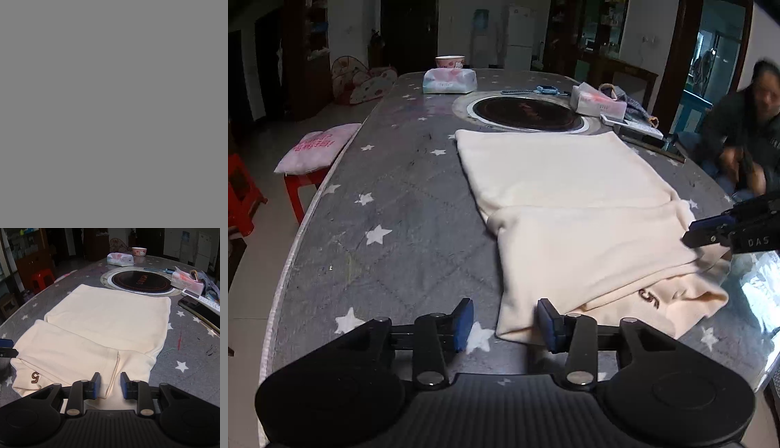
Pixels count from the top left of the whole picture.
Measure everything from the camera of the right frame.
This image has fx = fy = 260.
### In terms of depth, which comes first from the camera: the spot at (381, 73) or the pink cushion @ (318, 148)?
The pink cushion @ (318, 148).

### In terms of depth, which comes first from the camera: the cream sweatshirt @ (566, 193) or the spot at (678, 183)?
The cream sweatshirt @ (566, 193).

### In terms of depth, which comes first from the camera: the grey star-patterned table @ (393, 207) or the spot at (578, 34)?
The grey star-patterned table @ (393, 207).

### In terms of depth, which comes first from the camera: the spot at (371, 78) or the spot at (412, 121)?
The spot at (412, 121).

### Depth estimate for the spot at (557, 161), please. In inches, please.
12.7 in.

